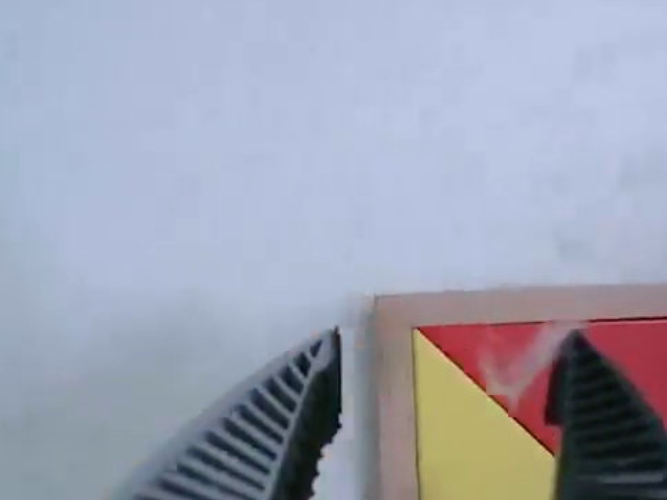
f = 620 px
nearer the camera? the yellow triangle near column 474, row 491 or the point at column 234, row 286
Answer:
The yellow triangle near column 474, row 491.
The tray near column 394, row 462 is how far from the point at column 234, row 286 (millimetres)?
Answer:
Around 68 millimetres.
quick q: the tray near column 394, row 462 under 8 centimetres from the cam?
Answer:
Nope.
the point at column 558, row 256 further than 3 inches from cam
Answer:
Yep.
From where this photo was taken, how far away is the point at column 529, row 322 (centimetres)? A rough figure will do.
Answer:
Around 17 centimetres.
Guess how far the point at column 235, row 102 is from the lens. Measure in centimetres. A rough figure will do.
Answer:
Around 20 centimetres.
